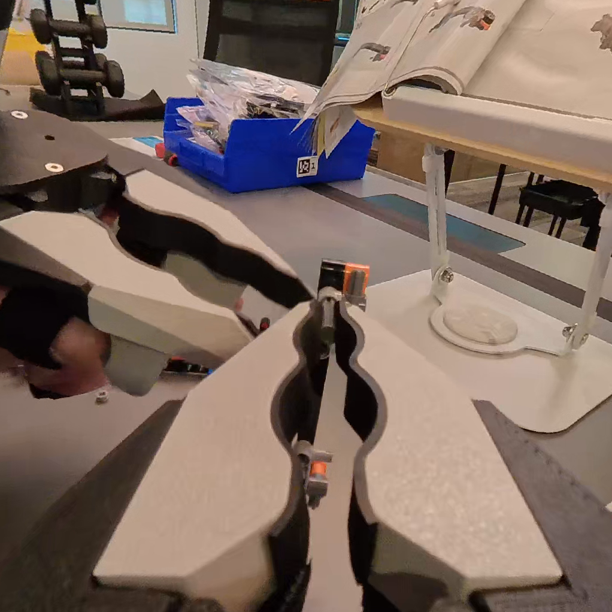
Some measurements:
As seen in the photo, which lies farther from the camera: the point at (208, 233) or the point at (518, 315)?
The point at (518, 315) is further.
From where the camera sits, does the point at (108, 69) lie nearer than the point at (214, 361)? (yes/no)
no
am i right that the point at (109, 533) is further from camera than the point at (151, 78)
(yes/no)
no
Depth of the point at (248, 546) from the viewer? Roughly is fine.
0.06 m.
What distance separates the point at (518, 315) from the point at (108, 69)? Roughly is fine.
Around 1.20 m, point to point.
Could you work out the distance between the point at (109, 533) and the point at (214, 361)? Roughly is fine.
They're about 0.09 m apart.
